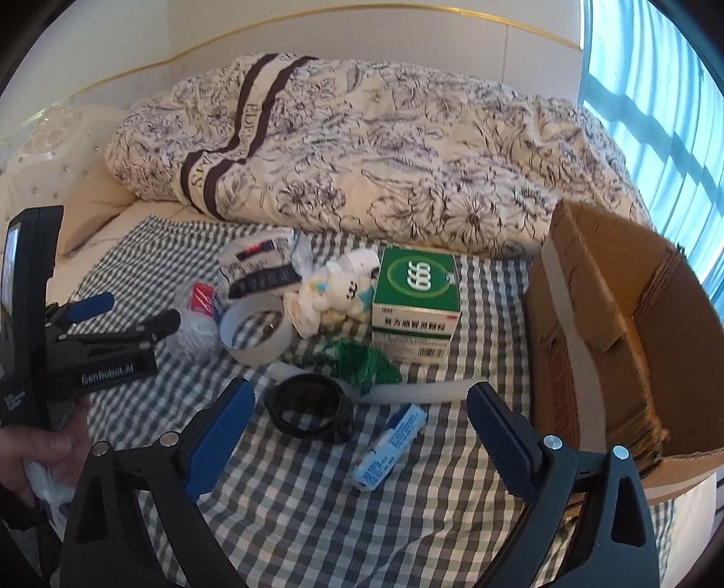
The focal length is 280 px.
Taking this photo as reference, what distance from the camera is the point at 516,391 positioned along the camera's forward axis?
23.8cm

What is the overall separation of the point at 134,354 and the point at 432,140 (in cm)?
57.0

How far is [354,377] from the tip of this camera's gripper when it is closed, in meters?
0.116

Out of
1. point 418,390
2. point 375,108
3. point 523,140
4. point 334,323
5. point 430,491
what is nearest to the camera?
point 430,491

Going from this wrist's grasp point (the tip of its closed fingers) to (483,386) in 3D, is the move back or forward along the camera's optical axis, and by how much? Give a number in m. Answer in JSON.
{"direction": "back", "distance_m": 0.032}

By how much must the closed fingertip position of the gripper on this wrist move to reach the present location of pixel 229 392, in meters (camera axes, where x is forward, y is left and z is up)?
(-0.039, 0.049, 0.004)

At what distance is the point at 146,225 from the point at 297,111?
1.503ft

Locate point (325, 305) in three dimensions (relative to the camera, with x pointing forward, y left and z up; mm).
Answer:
(292, 38, -2)

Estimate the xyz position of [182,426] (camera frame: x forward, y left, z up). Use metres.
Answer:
(0.216, 0.178, -0.122)

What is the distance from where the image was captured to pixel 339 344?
0.246 m

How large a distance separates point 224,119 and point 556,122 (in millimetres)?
847

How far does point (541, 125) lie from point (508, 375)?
52.7 centimetres

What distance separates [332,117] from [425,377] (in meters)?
0.616

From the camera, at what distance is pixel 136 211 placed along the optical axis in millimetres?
606

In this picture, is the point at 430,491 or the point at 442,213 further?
the point at 442,213

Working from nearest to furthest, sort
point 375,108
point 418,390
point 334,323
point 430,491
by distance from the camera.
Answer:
point 430,491, point 418,390, point 334,323, point 375,108

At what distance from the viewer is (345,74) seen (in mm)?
549

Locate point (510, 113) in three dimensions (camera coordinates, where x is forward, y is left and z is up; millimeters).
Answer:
(434, -321, 412)

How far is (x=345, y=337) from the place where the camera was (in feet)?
1.005

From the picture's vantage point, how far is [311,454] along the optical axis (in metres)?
0.213

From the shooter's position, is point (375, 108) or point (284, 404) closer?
point (284, 404)

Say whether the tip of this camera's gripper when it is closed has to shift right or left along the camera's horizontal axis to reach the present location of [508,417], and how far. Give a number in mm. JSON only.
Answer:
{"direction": "right", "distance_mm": 48}

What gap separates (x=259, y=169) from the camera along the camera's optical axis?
0.468 metres

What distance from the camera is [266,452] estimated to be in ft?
0.696

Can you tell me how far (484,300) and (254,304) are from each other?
0.288 m

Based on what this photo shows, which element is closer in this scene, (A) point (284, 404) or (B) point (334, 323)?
(A) point (284, 404)

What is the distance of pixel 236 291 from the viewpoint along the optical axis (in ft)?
1.074
